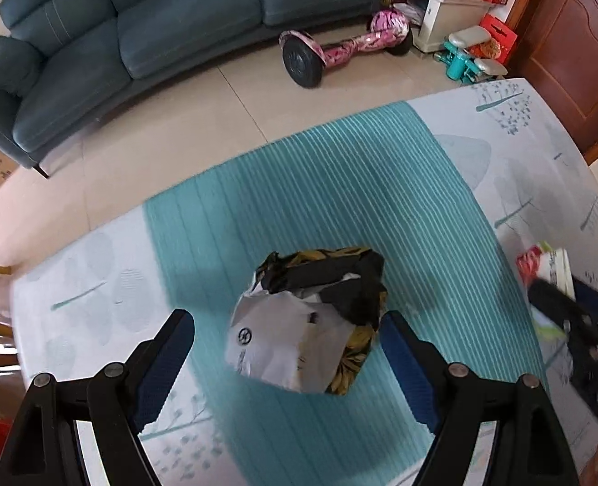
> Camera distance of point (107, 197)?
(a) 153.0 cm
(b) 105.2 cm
b
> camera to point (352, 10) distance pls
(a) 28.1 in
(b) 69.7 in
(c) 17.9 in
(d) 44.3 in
d
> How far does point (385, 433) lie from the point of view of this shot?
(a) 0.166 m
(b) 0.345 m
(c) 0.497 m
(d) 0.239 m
a
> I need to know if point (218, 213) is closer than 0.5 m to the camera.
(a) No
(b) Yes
b
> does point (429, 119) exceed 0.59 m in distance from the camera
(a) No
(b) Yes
a
